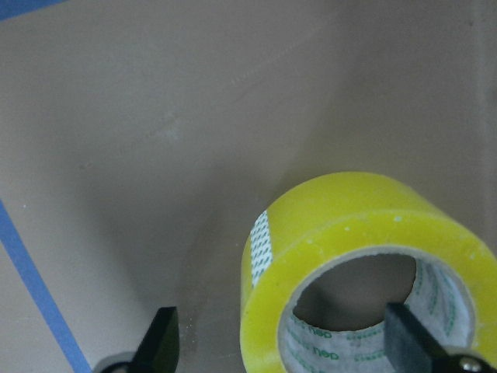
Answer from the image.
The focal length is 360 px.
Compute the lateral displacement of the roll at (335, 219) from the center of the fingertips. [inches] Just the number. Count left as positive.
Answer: -0.7
